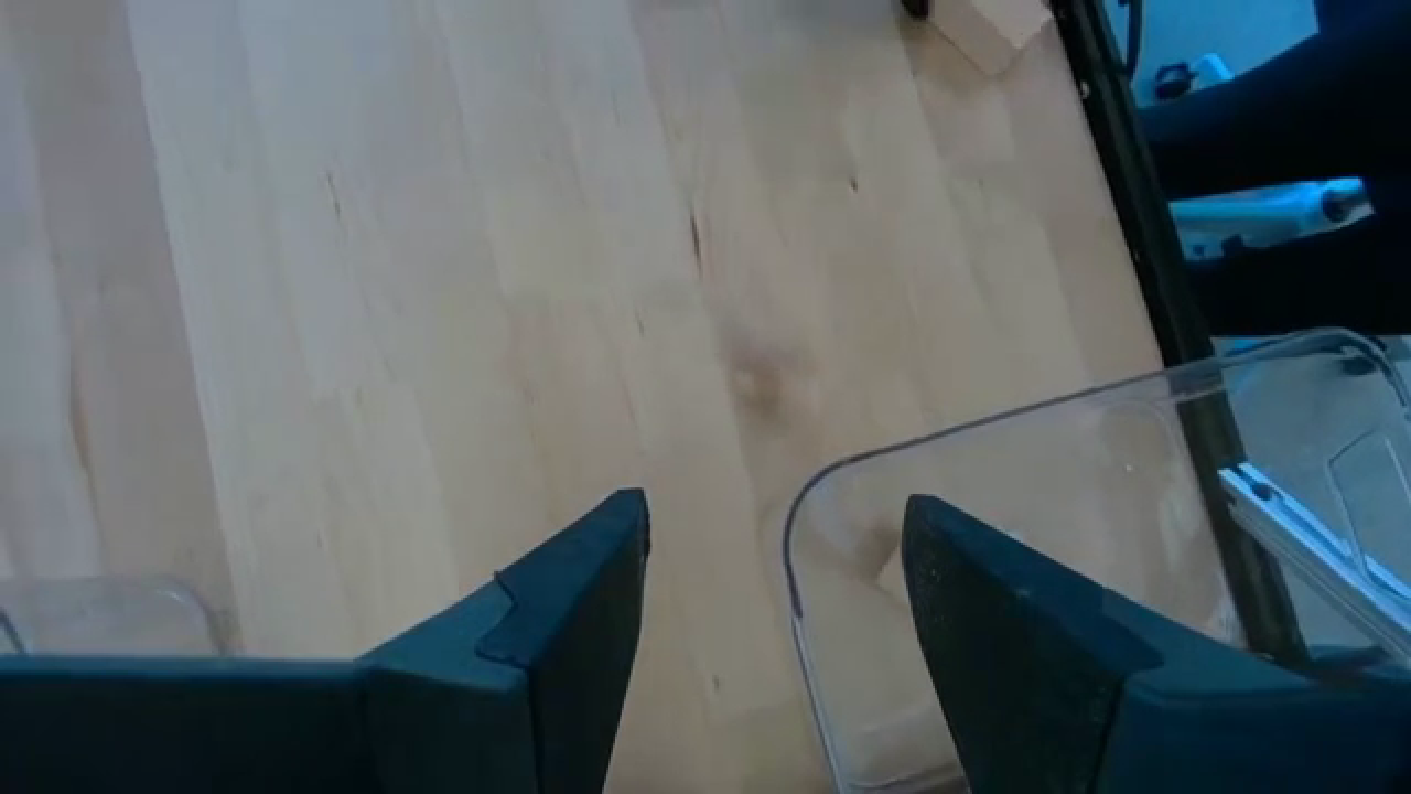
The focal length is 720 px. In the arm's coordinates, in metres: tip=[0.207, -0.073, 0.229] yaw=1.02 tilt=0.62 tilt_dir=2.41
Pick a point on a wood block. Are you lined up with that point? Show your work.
Wood block: pixel (982, 34)
Spot straight below the gripper: (672, 571)
Gap right in the image ≈ 0.159 m
Gap up in the image ≈ 0.281 m
Image right, in the arm's axes = (cos(yaw), sin(yaw)) = (cos(1.02), sin(1.02)) = (0.523, 0.852)
Image up, in the arm's axes = (-sin(yaw), cos(yaw)) = (-0.852, 0.523)
Move = gap right * image right + gap up * image up = 0.159 * (0.523, 0.852) + 0.281 * (-0.852, 0.523) = (-0.156, 0.282) m
Goal = tip + move = (0.207, -0.073) + (-0.156, 0.282) = (0.051, 0.209) m
Length of the move = sqrt((-0.156)^2 + 0.282^2) = 0.322 m
Lined up (within 0.02 m)? 0.322 >= 0.02, so no
